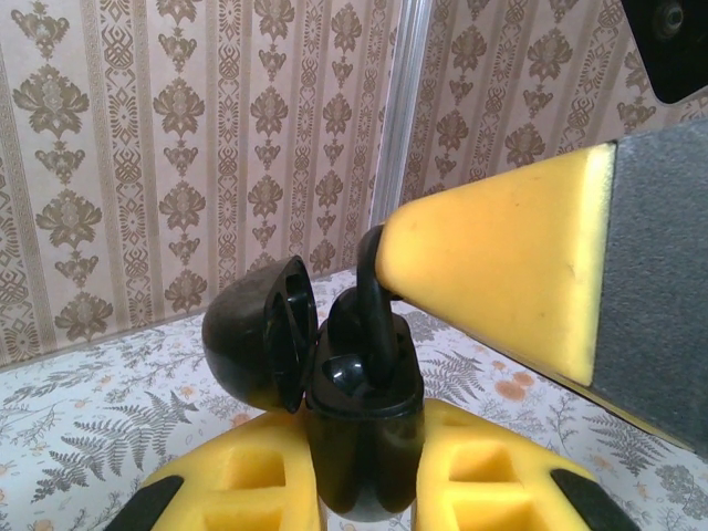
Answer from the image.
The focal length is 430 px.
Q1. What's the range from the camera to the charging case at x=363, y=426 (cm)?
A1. Roughly 6.4 cm from the viewpoint.

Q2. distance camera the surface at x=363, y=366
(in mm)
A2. It's 77 mm away.

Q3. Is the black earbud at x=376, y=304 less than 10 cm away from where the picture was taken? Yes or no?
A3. yes

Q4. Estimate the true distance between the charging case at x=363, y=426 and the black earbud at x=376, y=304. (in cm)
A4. roughly 2.3 cm

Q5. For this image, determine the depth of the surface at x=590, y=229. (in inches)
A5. Roughly 2.3 in from the viewpoint.

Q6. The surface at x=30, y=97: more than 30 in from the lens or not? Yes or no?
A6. no

